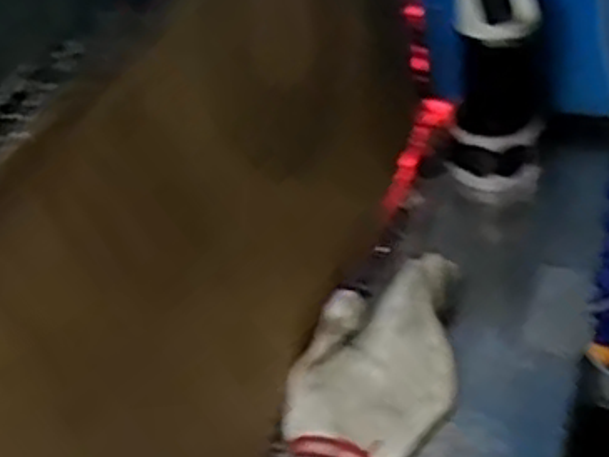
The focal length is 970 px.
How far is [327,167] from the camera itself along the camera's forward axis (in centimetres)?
72.1

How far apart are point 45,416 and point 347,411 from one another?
10.83 inches

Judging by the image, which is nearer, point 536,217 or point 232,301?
point 232,301

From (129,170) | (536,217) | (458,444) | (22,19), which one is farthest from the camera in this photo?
(536,217)

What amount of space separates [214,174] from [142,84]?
9.1 cm

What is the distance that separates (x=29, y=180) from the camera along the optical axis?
1.443 feet

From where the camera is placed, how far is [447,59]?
866 millimetres

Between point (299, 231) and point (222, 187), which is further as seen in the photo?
point (299, 231)

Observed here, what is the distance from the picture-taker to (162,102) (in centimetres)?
53.2

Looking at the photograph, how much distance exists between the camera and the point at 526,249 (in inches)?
33.16

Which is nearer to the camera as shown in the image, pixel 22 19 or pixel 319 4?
pixel 22 19

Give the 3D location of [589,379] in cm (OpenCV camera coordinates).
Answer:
(21.8, 11.5, 72.0)

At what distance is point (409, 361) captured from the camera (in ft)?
2.274

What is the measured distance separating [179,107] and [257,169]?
92 mm

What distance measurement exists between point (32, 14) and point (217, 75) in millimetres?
159

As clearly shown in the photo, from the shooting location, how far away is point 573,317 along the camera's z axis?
2.355 ft

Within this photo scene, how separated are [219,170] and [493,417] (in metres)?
0.257

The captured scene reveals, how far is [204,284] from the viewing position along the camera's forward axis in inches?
22.51

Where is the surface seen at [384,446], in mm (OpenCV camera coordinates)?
(54, 148, 652)

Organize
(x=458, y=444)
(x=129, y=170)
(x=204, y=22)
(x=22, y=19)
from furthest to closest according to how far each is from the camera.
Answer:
(x=458, y=444) → (x=204, y=22) → (x=129, y=170) → (x=22, y=19)

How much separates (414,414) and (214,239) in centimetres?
19.6

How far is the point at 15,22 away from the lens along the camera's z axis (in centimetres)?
44.2

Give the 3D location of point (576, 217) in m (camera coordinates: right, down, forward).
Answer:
(0.240, -0.010, 0.839)
